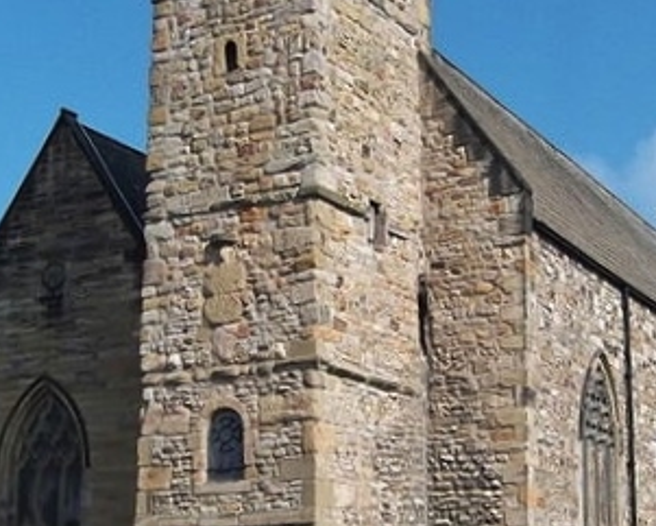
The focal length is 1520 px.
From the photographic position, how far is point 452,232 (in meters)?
24.8

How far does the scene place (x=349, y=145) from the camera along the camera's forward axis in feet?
76.5

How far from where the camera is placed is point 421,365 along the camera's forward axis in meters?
24.3

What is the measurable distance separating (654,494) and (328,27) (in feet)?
38.5

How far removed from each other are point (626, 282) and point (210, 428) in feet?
32.2

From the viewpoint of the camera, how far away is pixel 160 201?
930 inches

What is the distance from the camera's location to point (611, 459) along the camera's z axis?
27220 mm

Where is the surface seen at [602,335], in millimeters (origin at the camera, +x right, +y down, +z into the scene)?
(4960, 1299, 27312)

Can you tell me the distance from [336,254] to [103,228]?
6.55 m

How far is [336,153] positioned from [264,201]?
132cm

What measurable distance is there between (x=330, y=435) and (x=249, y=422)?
1.23 m

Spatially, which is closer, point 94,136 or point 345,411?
point 345,411

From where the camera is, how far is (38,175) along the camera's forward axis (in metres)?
28.5

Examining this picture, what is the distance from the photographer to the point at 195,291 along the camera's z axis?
22920 mm

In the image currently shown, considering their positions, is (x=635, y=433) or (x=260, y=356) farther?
(x=635, y=433)

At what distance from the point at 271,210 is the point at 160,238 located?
1995 millimetres

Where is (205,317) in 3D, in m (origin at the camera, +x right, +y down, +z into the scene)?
(-1.81, 0.81, 22.64)

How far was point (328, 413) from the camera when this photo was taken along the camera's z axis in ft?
70.7

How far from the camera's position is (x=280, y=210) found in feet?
73.7

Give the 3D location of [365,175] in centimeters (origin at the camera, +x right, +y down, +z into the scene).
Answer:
(58, -135, 2361)

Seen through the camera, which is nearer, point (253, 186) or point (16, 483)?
point (253, 186)
